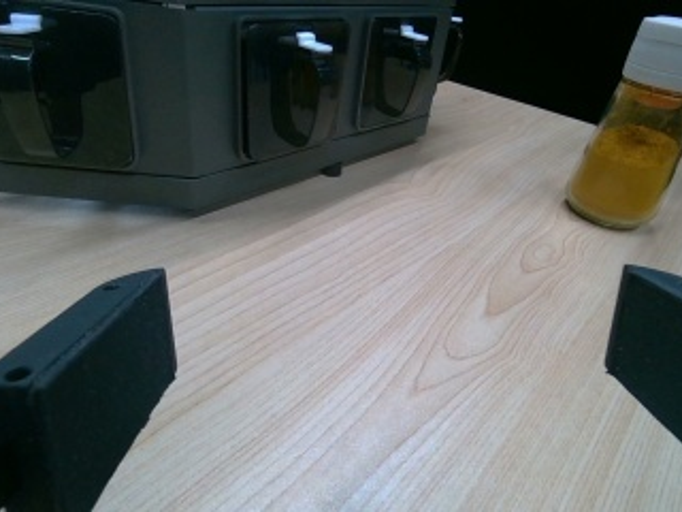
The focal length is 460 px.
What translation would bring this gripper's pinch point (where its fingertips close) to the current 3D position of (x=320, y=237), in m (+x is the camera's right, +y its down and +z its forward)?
(-0.023, -0.018, 0.175)

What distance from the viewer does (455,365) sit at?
0.687 feet

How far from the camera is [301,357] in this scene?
0.199m

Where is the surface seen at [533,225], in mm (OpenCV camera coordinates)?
(140, -22, 335)

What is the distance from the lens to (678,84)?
0.947 feet

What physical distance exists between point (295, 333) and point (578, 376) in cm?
13.3

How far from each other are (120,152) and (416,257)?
0.182 meters

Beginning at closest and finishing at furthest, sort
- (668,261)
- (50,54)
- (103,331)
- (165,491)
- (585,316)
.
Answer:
(103,331) < (165,491) < (50,54) < (585,316) < (668,261)

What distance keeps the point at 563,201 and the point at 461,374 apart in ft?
0.773

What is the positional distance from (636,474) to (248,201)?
0.844 ft

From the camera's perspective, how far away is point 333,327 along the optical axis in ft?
0.718

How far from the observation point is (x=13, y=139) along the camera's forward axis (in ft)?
0.817

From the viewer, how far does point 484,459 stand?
0.172 m

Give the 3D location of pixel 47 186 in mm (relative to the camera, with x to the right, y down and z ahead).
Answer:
(-175, -41, 273)

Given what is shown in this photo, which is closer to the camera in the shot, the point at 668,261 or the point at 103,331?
the point at 103,331

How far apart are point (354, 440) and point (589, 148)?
29.0cm

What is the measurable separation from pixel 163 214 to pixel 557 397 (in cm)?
24.3

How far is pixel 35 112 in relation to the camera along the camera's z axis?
220 mm

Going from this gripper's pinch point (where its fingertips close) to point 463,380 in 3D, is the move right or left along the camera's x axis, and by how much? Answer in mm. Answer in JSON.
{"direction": "right", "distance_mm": 44}

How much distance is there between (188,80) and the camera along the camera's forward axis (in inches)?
9.48

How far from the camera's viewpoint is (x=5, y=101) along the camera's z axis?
21.6cm

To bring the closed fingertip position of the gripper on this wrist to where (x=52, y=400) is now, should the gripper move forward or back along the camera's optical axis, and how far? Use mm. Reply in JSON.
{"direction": "back", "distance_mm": 54}

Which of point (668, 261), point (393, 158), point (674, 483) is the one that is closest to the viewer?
point (674, 483)

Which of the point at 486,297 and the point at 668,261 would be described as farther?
the point at 668,261

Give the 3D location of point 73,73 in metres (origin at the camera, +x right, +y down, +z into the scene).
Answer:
(-0.135, -0.092, 0.230)

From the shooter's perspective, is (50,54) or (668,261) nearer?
(50,54)

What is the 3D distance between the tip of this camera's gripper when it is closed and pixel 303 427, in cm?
8.5
